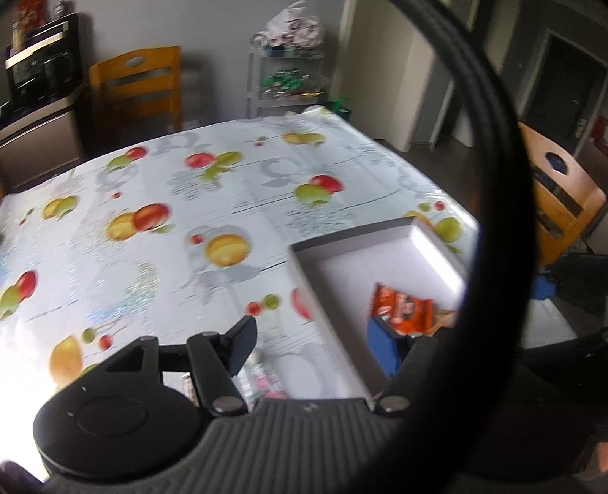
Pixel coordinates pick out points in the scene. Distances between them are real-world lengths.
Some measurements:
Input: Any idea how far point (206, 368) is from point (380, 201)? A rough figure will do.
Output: approx 16 in
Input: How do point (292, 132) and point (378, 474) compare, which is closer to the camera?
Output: It's point (378, 474).
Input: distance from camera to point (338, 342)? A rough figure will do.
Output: It's 9 in away.
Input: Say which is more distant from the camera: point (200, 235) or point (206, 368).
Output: Point (200, 235) is further.
